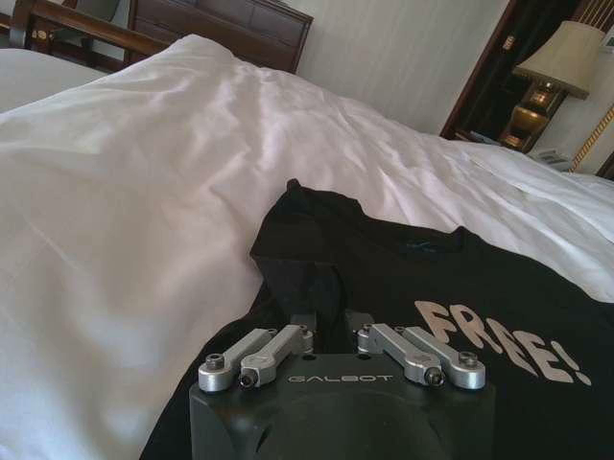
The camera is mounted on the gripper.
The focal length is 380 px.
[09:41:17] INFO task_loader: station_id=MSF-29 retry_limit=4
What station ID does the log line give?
MSF-29
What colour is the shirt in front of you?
The shirt is black.
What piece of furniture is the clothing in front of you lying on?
A bed
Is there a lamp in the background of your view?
Yes, there is.
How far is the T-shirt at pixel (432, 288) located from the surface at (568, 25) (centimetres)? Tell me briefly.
Looks like 245.3 cm.
